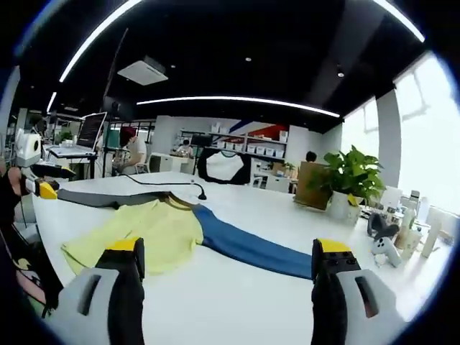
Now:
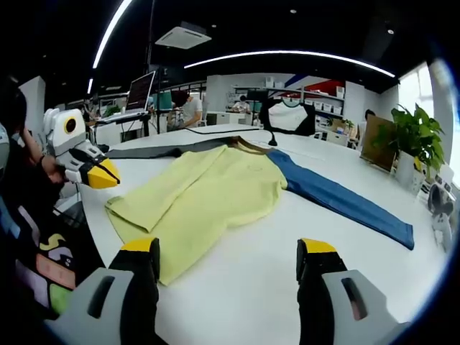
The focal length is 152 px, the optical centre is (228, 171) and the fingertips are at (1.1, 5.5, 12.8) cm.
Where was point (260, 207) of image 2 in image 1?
[174, 260]
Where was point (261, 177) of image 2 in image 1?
[182, 232]
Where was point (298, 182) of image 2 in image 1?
[212, 238]
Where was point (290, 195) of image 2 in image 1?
[202, 250]
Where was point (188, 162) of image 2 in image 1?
[124, 215]
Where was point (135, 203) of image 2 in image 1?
[83, 248]
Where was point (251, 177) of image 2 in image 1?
[174, 232]
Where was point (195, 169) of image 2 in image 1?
[129, 223]
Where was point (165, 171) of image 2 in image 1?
[105, 222]
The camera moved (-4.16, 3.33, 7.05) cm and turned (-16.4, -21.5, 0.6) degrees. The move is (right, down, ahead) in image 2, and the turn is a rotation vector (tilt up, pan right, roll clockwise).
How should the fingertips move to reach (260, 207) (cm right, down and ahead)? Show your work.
In image 1: (174, 260)
Lens distortion: too large to triangulate
Depth ≈ 20.3 cm
Right of the camera ≈ 4.4 cm
Down from the camera ≈ 4.9 cm
Offset = (right, down, depth) - fingertips = (4.4, 4.9, 20.3) - (1.1, 5.5, 12.8) = (3.3, -0.6, 7.5) cm
Between the fingers? no
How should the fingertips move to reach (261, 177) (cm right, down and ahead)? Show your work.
In image 1: (182, 232)
Lens distortion: too large to triangulate
Depth ≈ 29.0 cm
Right of the camera = (x - centre x) × depth / focal length = (261 - 228) × 29.0 / 152 = 6.3 cm
Down from the camera = (y - centre y) × depth / focal length = (177 - 171) × 29.0 / 152 = 1.1 cm
Offset = (right, down, depth) - fingertips = (6.3, 1.1, 29.0) - (1.1, 5.5, 12.8) = (5.2, -4.4, 16.2) cm
Between the fingers? no
